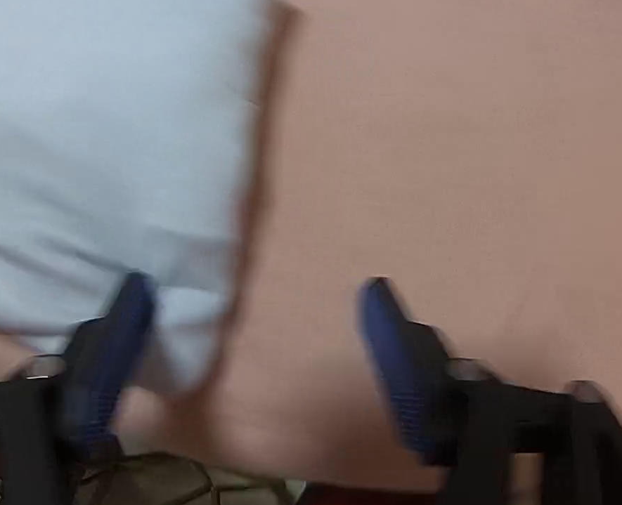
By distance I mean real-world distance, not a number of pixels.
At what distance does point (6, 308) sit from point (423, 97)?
0.180 m

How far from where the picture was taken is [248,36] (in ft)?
0.466

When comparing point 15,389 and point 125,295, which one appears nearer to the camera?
point 15,389

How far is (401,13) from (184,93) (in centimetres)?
12.1

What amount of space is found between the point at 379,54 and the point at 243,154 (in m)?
0.088

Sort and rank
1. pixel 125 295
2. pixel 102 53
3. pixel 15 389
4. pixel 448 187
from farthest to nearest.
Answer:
pixel 448 187 > pixel 102 53 > pixel 125 295 > pixel 15 389

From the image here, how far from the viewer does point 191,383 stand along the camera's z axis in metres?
0.126

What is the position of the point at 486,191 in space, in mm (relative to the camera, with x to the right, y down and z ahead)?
(69, -22, 160)

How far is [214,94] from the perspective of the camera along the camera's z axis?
0.132 m

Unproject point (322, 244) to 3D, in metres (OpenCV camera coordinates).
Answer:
(0.004, -0.003, 0.155)

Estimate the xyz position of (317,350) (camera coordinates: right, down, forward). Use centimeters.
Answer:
(0.3, 3.3, 14.5)

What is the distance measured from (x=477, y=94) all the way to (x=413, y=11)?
0.179ft

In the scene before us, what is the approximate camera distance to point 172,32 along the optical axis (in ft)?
0.434

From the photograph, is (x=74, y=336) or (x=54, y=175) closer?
(x=74, y=336)

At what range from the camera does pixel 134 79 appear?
0.127 m

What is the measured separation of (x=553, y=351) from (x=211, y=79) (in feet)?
0.519

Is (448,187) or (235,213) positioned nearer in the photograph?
(235,213)

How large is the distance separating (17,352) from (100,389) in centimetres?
9.9

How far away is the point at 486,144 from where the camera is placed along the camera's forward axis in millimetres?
165

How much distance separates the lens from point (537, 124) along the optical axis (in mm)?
167

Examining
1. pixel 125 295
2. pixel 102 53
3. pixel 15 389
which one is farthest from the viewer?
pixel 102 53

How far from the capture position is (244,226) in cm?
15.7

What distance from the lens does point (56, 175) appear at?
0.397 ft
